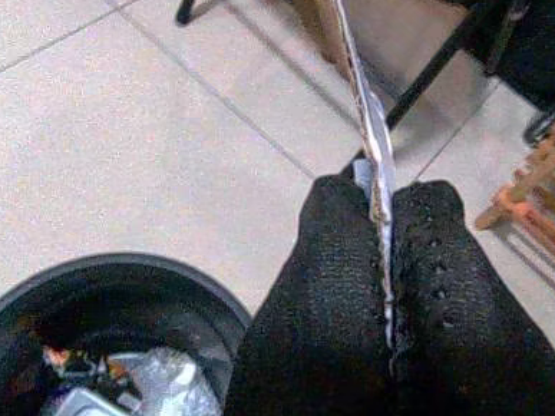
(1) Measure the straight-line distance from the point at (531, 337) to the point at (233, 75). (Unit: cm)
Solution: Around 89.4 centimeters.
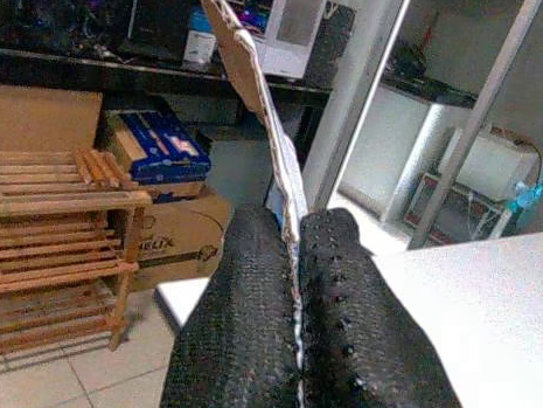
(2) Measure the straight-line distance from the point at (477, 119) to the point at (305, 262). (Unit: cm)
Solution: Around 161.6 centimeters.
